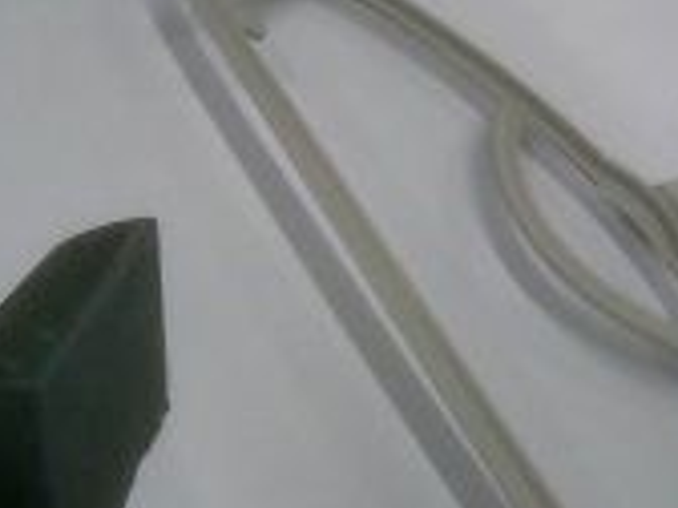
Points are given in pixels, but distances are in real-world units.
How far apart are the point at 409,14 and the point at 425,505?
7.15 inches

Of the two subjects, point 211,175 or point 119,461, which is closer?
point 119,461

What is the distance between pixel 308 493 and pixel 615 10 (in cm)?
24.8

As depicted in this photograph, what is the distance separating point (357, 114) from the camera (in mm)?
298

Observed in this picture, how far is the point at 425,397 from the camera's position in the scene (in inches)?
9.34

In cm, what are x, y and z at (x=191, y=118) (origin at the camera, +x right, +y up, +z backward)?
(-4.8, 4.4, -28.6)

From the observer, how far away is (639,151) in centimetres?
31.0

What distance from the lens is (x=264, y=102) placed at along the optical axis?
0.28 m

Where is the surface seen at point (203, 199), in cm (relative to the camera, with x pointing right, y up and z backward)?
(-4.1, 1.7, -26.7)

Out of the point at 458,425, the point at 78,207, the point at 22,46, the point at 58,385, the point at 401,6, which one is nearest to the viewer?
the point at 58,385

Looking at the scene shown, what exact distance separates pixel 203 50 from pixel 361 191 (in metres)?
0.08

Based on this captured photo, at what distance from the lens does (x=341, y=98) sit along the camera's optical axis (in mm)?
302

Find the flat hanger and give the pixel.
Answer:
[381, 276]

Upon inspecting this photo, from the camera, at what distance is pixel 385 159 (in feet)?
0.94

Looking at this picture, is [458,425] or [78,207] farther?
[78,207]

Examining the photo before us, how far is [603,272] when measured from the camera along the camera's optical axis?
10.76 inches

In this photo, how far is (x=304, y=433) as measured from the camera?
22.6 cm

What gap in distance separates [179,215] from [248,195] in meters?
0.02
